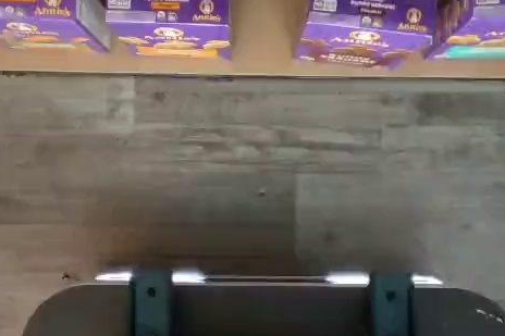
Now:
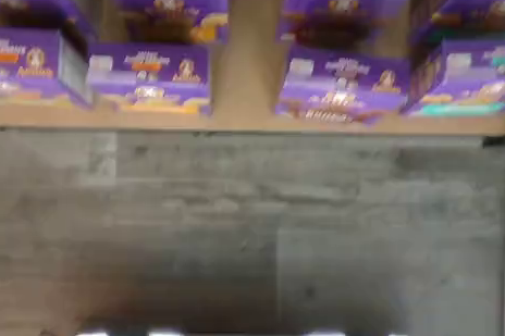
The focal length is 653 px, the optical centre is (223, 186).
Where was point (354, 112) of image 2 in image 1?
[378, 54]
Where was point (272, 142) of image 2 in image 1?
[292, 87]
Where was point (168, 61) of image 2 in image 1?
[187, 0]
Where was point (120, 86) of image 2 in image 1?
[139, 26]
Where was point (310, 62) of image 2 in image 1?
[334, 0]
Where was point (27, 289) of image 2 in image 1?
[48, 235]
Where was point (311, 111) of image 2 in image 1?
[334, 53]
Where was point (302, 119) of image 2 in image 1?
[323, 61]
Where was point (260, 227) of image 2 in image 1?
[279, 174]
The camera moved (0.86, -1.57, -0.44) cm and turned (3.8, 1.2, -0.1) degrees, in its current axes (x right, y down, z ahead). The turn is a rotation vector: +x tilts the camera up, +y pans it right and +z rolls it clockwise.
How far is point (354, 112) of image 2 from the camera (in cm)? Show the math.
Match in image 1: (378, 54)
Lens distortion: small
Corrected for the turn = (378, 54) rotated by (-3.8, -1.2, 0.1) degrees = (362, 99)
Disparity in y = 99 - 112 = -13 px
Pixels from centre = 99 - 186 = -87 px
Depth = (focal length * move down - pixels from centre * move ahead) / disparity = (653 * (-1.57) - (-87) * (-0.44)) / (-13) = (-1025.21 - 38.28) / (-13) = -1063.49 / (-13) = 81.8 cm
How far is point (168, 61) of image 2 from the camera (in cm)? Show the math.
Match in image 1: (187, 0)
Lens distortion: small
Corrected for the turn = (187, 0) rotated by (-3.8, -1.2, 0.1) degrees = (174, 46)
Disparity in y = 46 - 61 = -15 px
Pixels from centre = 46 - 186 = -140 px
Depth = (focal length * move down - pixels from centre * move ahead) / disparity = (653 * (-1.57) - (-140) * (-0.44)) / (-15) = (-1025.21 - 61.6) / (-15) = -1086.81 / (-15) = 72.5 cm
